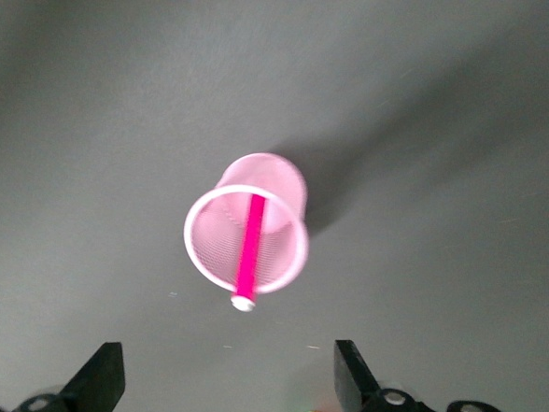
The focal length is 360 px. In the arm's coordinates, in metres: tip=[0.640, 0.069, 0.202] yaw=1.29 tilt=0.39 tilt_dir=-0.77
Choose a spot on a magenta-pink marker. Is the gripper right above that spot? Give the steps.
Magenta-pink marker: at (250, 249)
Going straight down, the gripper lands at: (281, 204)
Error right in the image ≈ -0.014 m
Error up in the image ≈ -0.006 m
Image right, in the arm's axes = (cos(yaw), sin(yaw)) = (cos(1.29), sin(1.29)) = (0.277, 0.961)
Image up, in the arm's axes = (-sin(yaw), cos(yaw)) = (-0.961, 0.277)
Move = error right × image right + error up × image up = -0.014 × (0.277, 0.961) + (-0.006) × (-0.961, 0.277) = (0.002, -0.015) m
Target = tip + move = (0.640, 0.069) + (0.002, -0.015) = (0.642, 0.054) m
Distance to move = √(0.002² + (-0.015)²) = 0.015 m
Lined up (within 0.02 m)? 0.015 < 0.02, so yes
